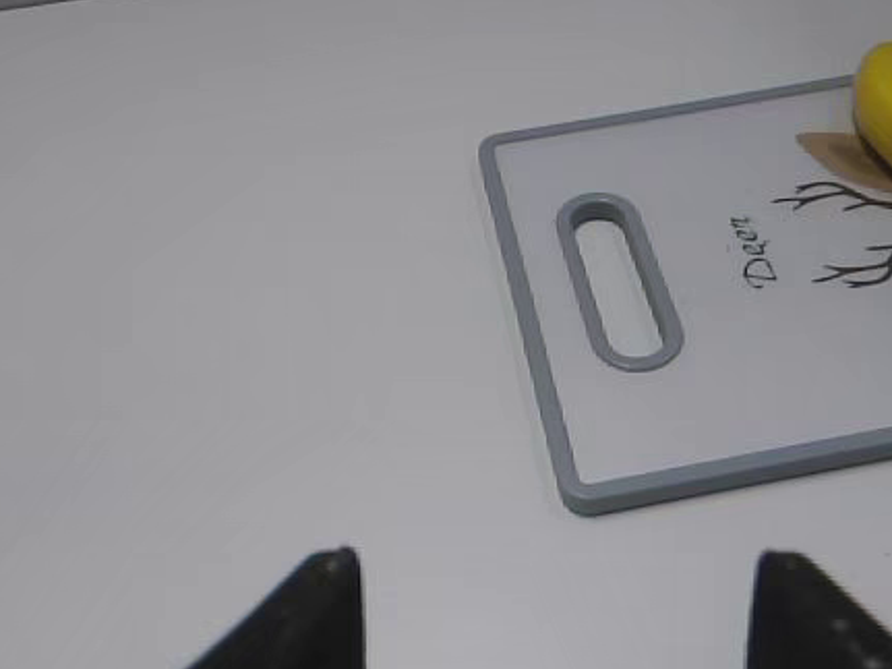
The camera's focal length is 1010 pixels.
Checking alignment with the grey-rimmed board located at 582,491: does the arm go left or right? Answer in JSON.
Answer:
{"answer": "right"}
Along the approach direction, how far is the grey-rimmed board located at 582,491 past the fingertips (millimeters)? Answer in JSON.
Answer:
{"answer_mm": 241}
